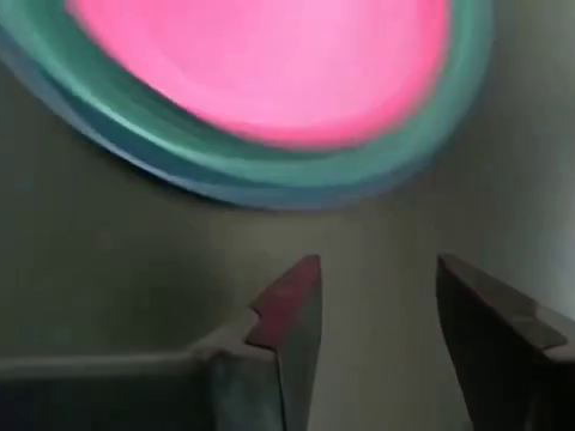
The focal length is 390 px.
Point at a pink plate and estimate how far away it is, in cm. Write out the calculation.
Pixel: (307, 73)
Endpoints: (134, 75), (439, 75)
Apparent size = 439 - 134 = 305 px
Real size ≈ 15.0 cm
Distance from the camera = focal length * real size / apparent size = 390 * 15.0 / 305 = 19.2 cm
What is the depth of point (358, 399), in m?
0.210
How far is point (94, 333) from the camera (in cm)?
17.2
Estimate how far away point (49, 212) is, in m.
0.172
